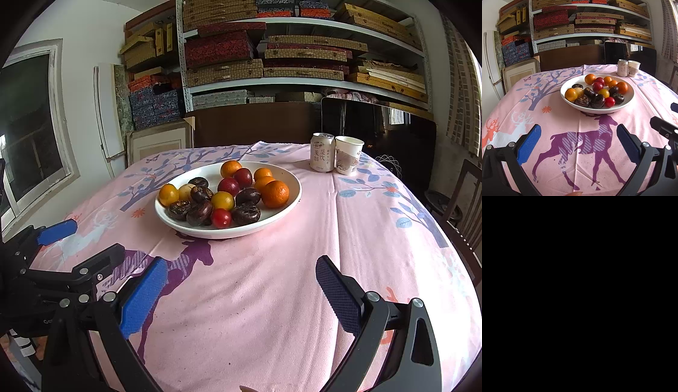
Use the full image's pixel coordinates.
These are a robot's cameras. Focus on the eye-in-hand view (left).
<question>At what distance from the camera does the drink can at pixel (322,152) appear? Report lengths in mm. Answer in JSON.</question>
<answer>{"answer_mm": 399}</answer>
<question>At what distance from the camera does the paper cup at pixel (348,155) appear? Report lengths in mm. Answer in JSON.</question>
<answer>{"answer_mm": 368}</answer>
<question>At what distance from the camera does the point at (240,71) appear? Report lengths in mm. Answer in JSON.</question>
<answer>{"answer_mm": 976}</answer>
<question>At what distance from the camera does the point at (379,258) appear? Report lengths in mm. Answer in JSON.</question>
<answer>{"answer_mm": 184}</answer>
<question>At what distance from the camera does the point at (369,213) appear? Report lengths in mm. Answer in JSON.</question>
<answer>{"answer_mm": 259}</answer>
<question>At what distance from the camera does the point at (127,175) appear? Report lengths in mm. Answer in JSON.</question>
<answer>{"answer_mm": 531}</answer>
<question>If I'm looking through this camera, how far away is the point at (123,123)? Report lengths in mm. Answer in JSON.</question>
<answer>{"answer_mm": 1271}</answer>
